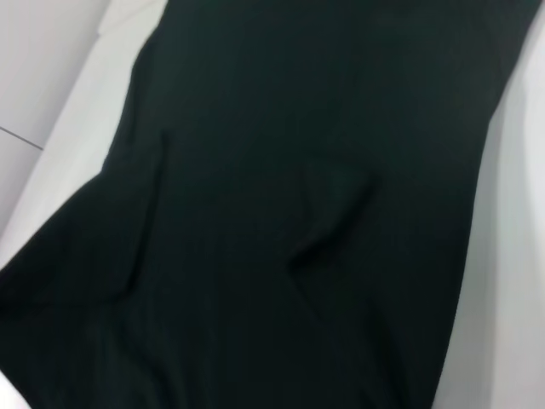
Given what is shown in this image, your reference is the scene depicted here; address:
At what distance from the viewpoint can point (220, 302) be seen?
1.221 feet

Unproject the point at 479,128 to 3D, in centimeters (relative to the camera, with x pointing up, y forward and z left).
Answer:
(4.6, 30.7, -11.9)

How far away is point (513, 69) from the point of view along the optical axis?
12.24 inches

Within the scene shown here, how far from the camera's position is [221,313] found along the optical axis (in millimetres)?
365

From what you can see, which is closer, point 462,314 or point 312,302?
point 462,314

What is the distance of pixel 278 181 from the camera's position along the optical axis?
1.289 feet

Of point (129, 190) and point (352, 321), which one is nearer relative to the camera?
point (352, 321)

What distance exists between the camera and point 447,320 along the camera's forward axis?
27.3 cm

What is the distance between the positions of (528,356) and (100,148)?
1.841ft

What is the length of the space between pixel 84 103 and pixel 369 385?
68.1 centimetres

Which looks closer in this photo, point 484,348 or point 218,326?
point 484,348

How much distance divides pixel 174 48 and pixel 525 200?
18.44 inches

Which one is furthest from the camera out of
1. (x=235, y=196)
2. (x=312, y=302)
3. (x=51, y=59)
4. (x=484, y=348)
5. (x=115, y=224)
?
(x=51, y=59)

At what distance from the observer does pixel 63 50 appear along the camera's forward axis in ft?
3.100

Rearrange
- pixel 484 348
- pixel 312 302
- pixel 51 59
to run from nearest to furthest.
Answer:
1. pixel 484 348
2. pixel 312 302
3. pixel 51 59

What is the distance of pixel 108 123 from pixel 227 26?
0.743 feet

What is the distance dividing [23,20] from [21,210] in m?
0.344

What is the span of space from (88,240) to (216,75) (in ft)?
0.700

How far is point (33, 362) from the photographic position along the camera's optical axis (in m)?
0.479

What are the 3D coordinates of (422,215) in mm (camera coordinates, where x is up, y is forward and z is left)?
(-5, 305, -85)

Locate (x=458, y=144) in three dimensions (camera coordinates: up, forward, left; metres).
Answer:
(0.037, 0.310, -0.108)

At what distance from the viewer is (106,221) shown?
53.1 centimetres

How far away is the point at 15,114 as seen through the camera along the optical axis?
89.7 cm
